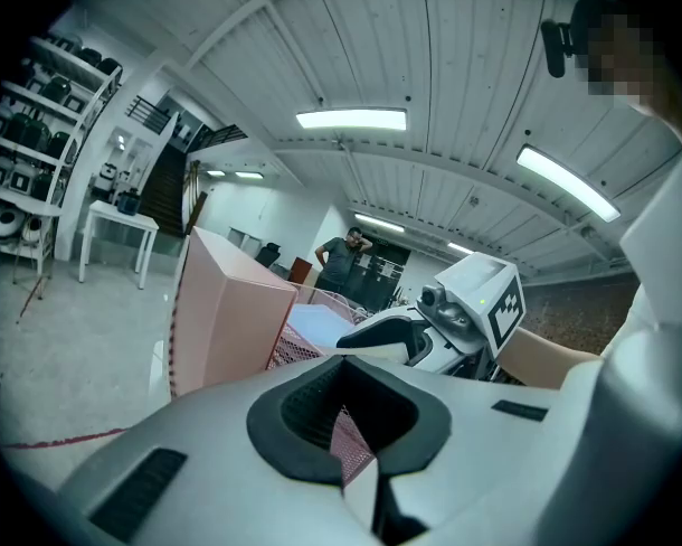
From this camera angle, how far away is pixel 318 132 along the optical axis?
6.999 ft

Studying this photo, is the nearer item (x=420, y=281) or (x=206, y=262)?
(x=206, y=262)

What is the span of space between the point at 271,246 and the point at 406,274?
370.0 centimetres

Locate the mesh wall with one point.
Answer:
(291, 350)

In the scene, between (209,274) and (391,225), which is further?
(391,225)

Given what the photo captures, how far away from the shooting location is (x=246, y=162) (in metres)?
3.76

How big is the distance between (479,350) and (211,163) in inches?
281.01

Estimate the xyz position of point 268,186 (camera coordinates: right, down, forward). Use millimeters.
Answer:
(-1976, -2377, 4122)

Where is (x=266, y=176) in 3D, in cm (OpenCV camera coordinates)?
(-211.5, -275.4, 418.9)

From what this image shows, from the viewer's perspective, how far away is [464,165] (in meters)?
1.57

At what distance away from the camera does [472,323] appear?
137 millimetres

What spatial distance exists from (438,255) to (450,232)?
1.17 metres

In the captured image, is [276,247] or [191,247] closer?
[191,247]

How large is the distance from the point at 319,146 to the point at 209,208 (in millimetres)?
5041

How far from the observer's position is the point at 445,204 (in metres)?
2.57

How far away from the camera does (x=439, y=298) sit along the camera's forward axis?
0.16m

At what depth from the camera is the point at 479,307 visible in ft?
0.41

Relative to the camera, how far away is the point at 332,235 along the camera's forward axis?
4.05 meters
